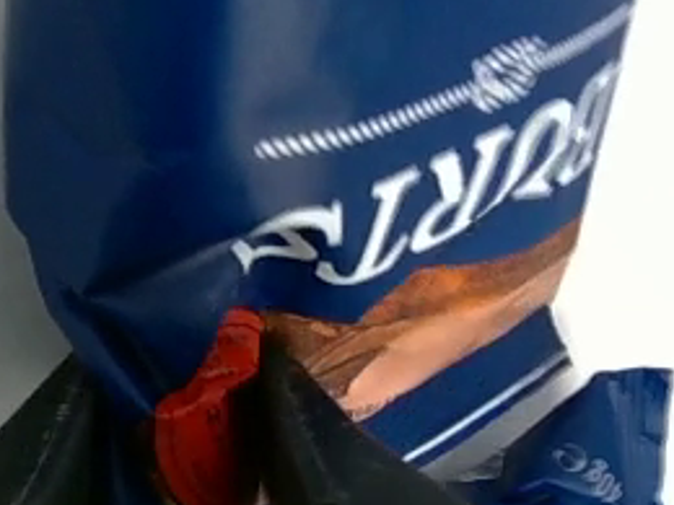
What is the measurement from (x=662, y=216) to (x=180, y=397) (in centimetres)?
17.1

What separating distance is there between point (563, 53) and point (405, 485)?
0.07 m

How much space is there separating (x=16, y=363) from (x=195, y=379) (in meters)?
0.04

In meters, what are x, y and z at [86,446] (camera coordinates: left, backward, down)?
(0.028, -0.112, 0.022)

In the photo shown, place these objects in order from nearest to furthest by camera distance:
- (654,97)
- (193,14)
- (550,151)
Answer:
(193,14)
(550,151)
(654,97)

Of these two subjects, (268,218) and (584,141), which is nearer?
(268,218)

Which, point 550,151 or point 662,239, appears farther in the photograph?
point 662,239

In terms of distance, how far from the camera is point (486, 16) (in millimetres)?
119

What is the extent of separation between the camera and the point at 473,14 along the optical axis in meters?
0.12

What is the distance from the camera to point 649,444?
213 millimetres

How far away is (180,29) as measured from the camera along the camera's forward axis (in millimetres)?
95

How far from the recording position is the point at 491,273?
0.512 feet

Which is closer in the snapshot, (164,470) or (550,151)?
(164,470)

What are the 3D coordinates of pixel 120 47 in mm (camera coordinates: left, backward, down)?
(21, -97, -20)

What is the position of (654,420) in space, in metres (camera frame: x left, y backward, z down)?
(-0.063, -0.214, 0.034)

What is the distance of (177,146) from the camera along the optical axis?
0.10 meters

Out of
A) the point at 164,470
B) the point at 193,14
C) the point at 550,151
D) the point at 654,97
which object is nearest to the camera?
the point at 193,14

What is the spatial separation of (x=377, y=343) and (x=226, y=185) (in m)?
0.05

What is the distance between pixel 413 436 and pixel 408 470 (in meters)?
0.07

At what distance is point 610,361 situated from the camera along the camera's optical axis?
0.831 ft

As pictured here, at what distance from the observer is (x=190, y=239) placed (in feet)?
0.36

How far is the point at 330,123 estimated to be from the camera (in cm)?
11.0
